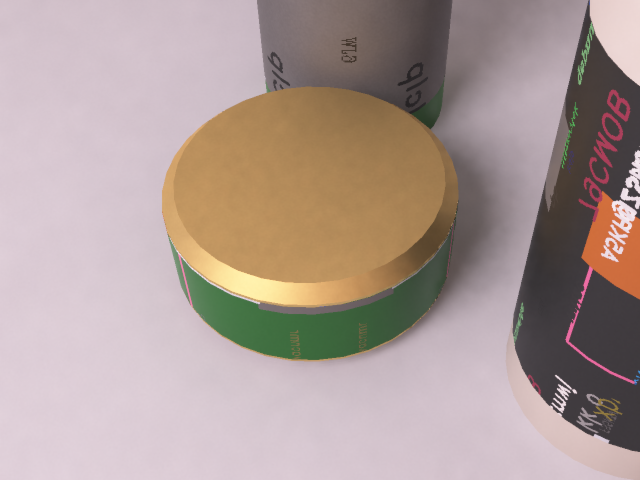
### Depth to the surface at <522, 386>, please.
231 millimetres.

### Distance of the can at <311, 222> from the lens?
235 millimetres.

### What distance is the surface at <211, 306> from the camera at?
240 millimetres.

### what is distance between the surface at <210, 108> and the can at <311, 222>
102 millimetres.

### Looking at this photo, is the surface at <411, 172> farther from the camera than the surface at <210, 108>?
No.

